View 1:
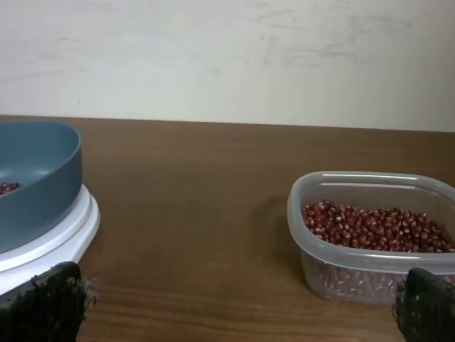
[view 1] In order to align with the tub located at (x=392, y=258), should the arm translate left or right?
right
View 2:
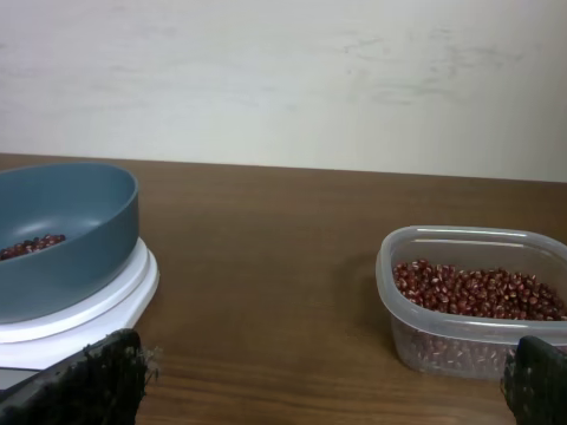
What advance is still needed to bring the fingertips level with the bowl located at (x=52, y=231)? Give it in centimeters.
25.2cm
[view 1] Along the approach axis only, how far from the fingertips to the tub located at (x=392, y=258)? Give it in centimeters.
11.5cm
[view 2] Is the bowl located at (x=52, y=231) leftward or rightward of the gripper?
left
